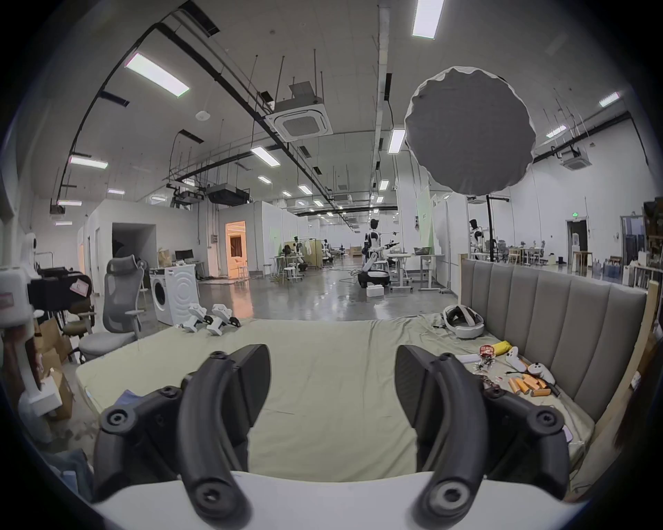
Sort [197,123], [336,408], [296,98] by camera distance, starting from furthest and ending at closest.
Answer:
[197,123]
[296,98]
[336,408]

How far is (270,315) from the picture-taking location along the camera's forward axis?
2940 millimetres

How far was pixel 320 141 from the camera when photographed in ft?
20.586

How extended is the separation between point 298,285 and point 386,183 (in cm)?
483.2

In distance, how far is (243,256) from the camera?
7.219 meters

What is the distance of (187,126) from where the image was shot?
12.817 ft

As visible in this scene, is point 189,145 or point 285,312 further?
point 189,145

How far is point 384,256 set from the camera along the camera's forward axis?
163.77 inches

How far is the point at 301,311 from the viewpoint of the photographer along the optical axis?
3.072 metres

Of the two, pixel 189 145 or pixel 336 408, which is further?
pixel 189 145

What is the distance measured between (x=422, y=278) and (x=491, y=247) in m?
3.771

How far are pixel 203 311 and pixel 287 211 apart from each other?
23.118 feet

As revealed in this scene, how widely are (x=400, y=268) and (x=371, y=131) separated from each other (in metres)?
4.856

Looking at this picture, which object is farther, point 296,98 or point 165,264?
point 296,98

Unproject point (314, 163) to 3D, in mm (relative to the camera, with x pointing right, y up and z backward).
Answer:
(-712, 4327, -7560)

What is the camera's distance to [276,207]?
7602 millimetres

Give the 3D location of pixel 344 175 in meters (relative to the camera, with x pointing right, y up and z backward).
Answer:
(0.526, 3.800, -7.727)

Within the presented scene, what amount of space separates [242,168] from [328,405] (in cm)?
831.4

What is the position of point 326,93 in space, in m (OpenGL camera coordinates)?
(-0.137, 4.593, -3.916)

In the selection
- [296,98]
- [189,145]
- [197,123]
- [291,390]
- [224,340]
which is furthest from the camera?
[189,145]

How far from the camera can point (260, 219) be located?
274.64 inches

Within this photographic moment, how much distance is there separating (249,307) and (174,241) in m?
4.991

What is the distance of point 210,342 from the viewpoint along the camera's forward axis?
0.889m
